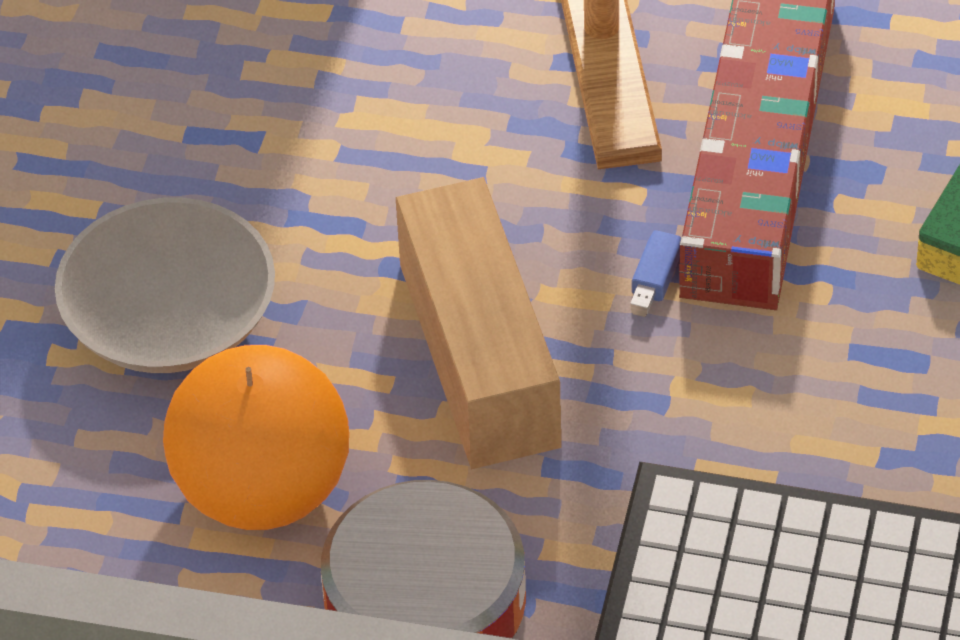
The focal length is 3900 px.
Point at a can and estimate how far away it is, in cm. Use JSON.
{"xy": [427, 559], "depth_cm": 161.7}
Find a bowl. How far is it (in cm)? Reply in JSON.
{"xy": [165, 284], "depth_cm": 175.6}
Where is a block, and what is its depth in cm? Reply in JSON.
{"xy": [479, 323], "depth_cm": 167.9}
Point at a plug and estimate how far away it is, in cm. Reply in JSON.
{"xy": [654, 271], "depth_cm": 174.2}
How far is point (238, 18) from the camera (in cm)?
186.5
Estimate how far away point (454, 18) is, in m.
1.861
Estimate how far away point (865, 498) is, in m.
1.657
